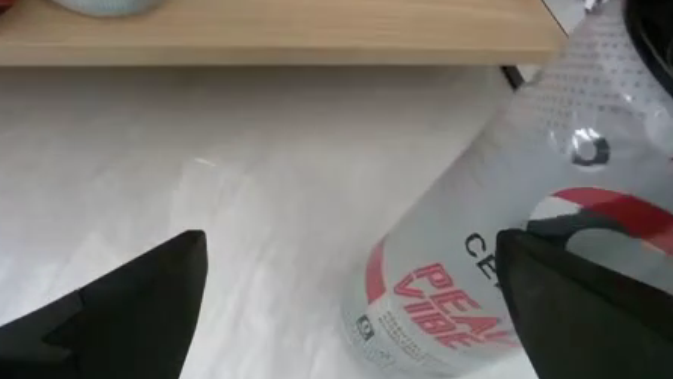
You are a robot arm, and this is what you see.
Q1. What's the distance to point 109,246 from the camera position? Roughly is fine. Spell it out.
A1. one hundred ninety-six millimetres

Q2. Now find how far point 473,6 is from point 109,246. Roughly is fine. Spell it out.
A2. two hundred twenty-seven millimetres

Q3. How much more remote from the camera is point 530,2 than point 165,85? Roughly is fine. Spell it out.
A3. fifty millimetres

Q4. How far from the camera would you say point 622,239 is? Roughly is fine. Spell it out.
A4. one hundred seven millimetres

